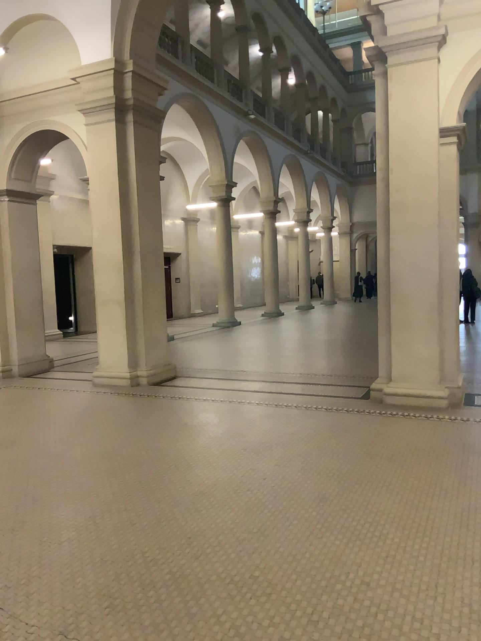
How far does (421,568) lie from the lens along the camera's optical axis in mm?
2787

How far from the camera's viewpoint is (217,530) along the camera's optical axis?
327 centimetres

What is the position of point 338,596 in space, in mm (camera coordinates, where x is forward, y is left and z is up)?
(2572, -479, -1370)

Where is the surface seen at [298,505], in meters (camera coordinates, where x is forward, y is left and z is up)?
(3.59, -0.40, -1.30)

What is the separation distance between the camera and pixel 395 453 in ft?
14.8

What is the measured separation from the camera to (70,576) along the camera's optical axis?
283 centimetres

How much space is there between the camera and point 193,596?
2.62 metres

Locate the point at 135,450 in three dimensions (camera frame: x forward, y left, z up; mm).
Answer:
(4797, 942, -1241)

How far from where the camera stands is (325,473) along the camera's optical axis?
4145 mm

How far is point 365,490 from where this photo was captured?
3787 mm

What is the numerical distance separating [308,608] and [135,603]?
833mm

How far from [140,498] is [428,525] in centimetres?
194

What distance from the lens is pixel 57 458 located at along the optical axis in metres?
4.64

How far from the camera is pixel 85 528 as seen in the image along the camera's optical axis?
335 centimetres
